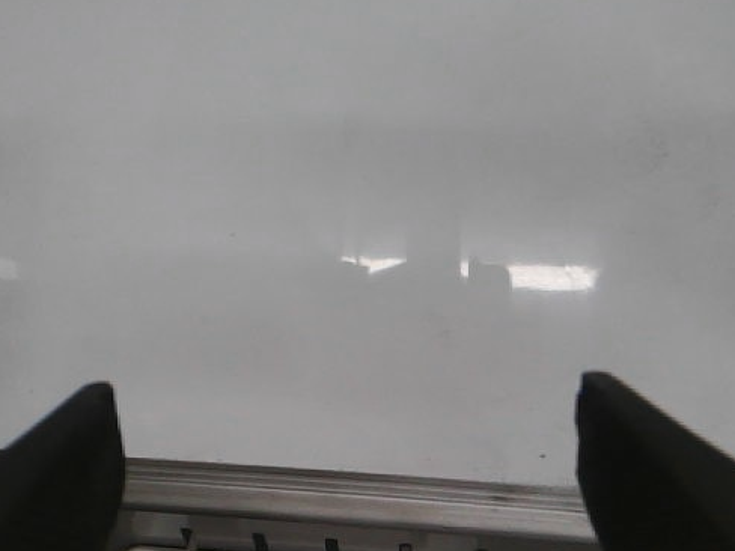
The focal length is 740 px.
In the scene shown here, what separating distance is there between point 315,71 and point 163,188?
0.251 ft

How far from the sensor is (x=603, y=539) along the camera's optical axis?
106 mm

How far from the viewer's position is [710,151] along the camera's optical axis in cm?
27.3

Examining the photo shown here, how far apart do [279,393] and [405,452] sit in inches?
2.13

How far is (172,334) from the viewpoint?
0.971 ft

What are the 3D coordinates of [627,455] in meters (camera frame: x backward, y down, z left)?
(-0.096, 0.023, -0.033)

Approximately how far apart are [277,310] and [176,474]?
77mm

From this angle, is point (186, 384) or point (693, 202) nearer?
point (693, 202)

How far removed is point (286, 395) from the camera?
293 mm

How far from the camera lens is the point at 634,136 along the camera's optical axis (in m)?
0.274

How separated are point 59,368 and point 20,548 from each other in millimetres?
239

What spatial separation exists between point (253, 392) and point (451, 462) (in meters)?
0.081

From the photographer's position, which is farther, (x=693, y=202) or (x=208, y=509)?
(x=208, y=509)

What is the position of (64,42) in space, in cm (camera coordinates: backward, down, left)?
(-29.1, -9.4, 12.2)

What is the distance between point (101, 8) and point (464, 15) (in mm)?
144

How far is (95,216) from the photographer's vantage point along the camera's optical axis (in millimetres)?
295

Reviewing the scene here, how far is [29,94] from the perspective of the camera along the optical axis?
0.294m

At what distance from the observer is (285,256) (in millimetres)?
289

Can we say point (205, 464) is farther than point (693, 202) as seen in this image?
Yes

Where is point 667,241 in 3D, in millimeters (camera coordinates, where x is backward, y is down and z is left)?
(-277, -13, -111)

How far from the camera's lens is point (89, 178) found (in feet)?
0.965
